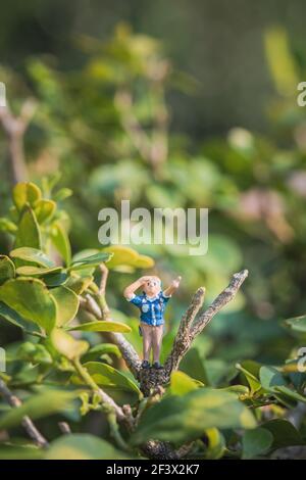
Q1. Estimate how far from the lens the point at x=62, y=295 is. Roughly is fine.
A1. 25 cm

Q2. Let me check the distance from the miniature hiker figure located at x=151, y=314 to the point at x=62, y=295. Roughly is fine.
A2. 2 cm

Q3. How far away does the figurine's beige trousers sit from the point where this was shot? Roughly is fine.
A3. 26 cm

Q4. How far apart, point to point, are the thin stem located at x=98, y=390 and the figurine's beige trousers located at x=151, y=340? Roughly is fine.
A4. 2 cm

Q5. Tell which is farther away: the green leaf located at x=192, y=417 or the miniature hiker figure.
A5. The miniature hiker figure

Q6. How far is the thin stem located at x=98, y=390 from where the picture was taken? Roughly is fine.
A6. 24 cm

